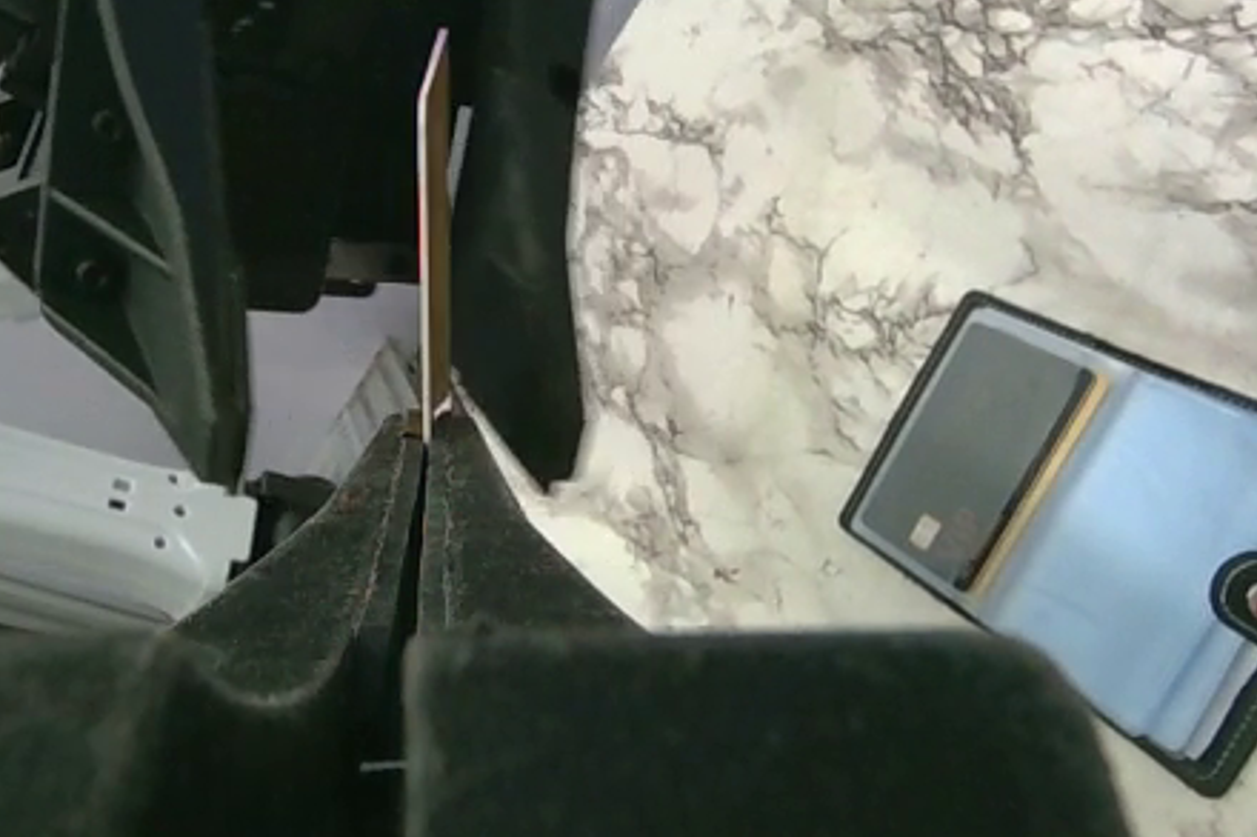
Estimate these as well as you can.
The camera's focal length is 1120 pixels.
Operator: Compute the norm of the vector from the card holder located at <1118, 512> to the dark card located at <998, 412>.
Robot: about 6 centimetres
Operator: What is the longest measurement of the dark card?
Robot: about 9 centimetres
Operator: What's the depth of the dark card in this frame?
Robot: about 39 centimetres
